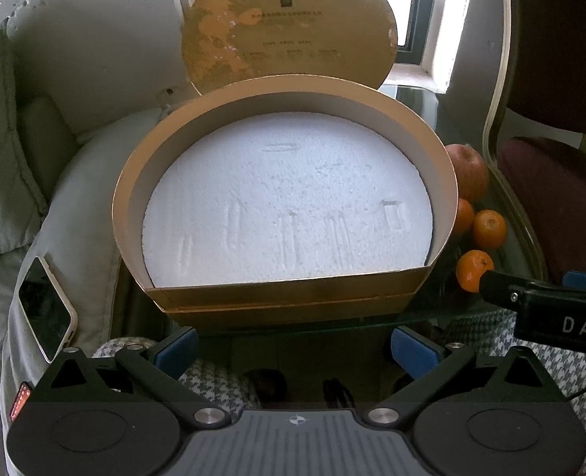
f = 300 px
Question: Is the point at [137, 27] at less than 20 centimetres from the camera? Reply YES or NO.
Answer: NO

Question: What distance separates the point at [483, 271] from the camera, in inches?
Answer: 9.9 inches

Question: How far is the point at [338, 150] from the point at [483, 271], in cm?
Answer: 22.9 centimetres

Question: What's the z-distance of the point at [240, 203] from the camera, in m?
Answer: 0.333 metres

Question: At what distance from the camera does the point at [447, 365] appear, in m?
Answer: 0.076 metres

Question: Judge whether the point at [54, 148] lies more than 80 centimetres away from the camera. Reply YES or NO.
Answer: NO

